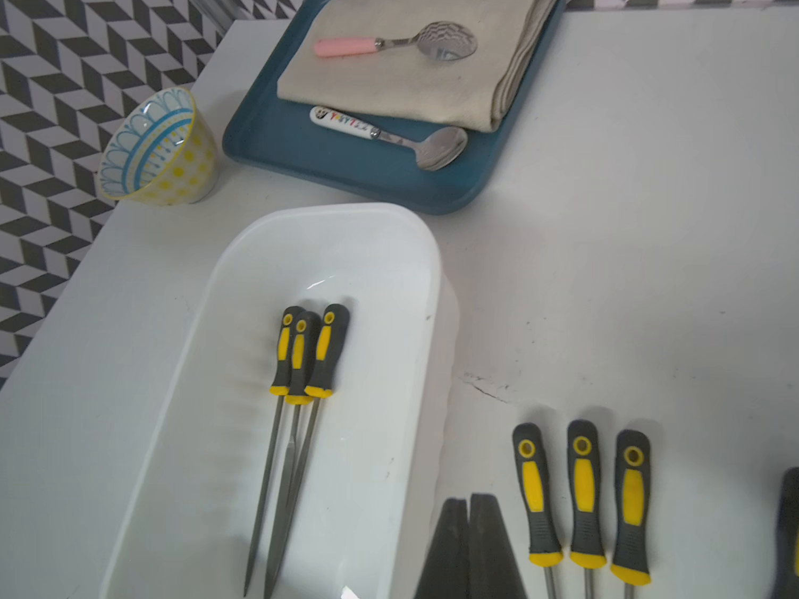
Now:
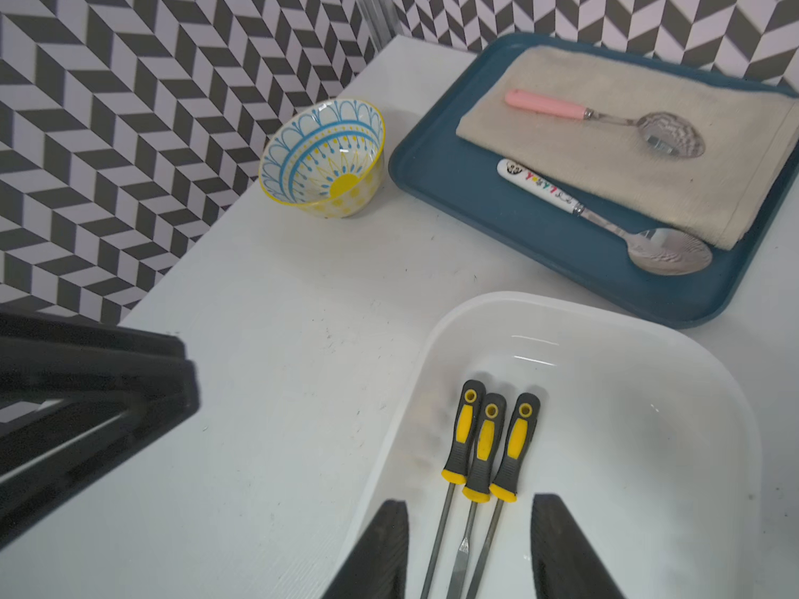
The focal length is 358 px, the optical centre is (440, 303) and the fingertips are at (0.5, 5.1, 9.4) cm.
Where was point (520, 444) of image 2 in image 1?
[326, 346]
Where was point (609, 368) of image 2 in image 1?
[380, 258]
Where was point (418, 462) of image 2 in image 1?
[247, 384]
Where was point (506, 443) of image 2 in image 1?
[316, 349]
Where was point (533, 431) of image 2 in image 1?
[344, 335]
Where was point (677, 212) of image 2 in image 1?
[443, 109]
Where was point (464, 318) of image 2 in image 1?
[251, 244]
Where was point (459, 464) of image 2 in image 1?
[283, 378]
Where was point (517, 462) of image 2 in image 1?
[328, 363]
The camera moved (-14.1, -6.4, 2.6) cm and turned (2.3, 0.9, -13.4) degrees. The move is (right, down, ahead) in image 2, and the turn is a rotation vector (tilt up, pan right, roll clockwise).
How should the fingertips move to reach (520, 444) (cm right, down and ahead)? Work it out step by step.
Match in image 1: (326, 346)
Lens distortion: small
Without the rotation = (326, 346) rotated by (-2.3, -0.9, 13.4) degrees = (311, 332)
Parallax in x = 311 − 520 = -209 px
Pixels from centre = 311 − 440 = -129 px
Depth = (focal length × move right − pixels from centre × move ahead) ÷ parallax = (358 × (-14.1) − (-129) × 2.6) ÷ (-209) = (-5047.8 − (-335.4)) ÷ (-209) = -4712.4 ÷ (-209) = 22.5 cm
Right of the camera ≈ 5.1 cm
Down from the camera ≈ 8.3 cm
From the fingertips = (right, down, depth) − fingertips = (5.1, 8.3, 22.5) − (0.5, 5.1, 9.4) = (4.6, 3.2, 13.1) cm
Between the fingers? no
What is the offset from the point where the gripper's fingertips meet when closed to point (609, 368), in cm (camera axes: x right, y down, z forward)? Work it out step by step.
Match in image 1: (380, 258)
Lens distortion: small
Without the rotation = (380, 258) rotated by (-2.3, -0.9, 13.4) degrees = (385, 259)
Parallax in x = 385 − 609 = -224 px
Pixels from centre = 385 − 440 = -55 px
Depth = (focal length × move right − pixels from centre × move ahead) ÷ parallax = (358 × (-14.1) − (-55) × 2.6) ÷ (-224) = (-5047.8 − (-143)) ÷ (-224) = -4904.8 ÷ (-224) = 21.9 cm
Right of the camera ≈ 10.3 cm
Down from the camera ≈ 3.7 cm
From the fingertips = (right, down, depth) − fingertips = (10.3, 3.7, 21.9) − (0.5, 5.1, 9.4) = (9.8, -1.4, 12.5) cm
Between the fingers? no
